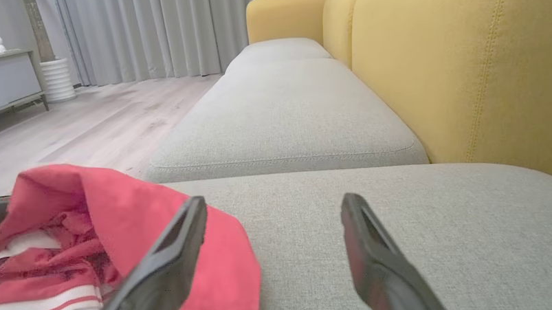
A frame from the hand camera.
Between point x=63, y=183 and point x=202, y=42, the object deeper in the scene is point x=202, y=42.
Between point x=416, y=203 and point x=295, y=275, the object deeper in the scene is point x=416, y=203.
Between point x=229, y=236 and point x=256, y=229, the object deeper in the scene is point x=256, y=229.
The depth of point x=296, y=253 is 299 mm.
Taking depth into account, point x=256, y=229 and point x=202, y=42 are 3771 mm apart.
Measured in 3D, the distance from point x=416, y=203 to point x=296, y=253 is 152 mm.
